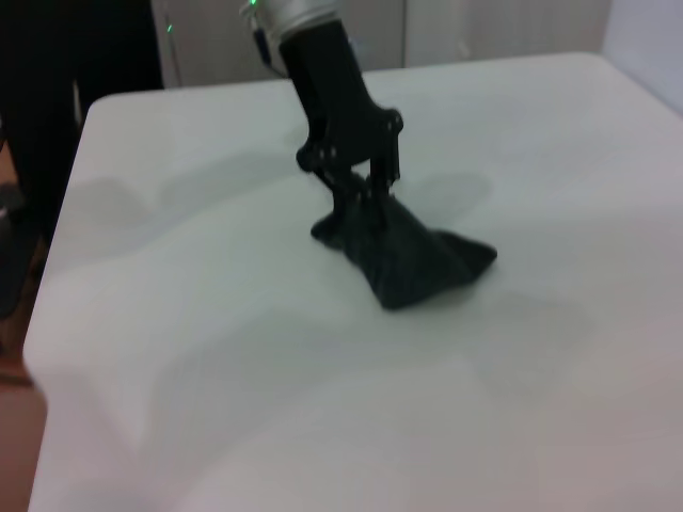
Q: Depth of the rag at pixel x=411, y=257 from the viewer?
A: 0.446 metres, roughly.
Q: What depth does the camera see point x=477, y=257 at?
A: 0.471 metres from the camera.
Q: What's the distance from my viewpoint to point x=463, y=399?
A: Approximately 0.386 metres.
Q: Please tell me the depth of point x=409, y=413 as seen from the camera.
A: Estimated at 0.379 metres.
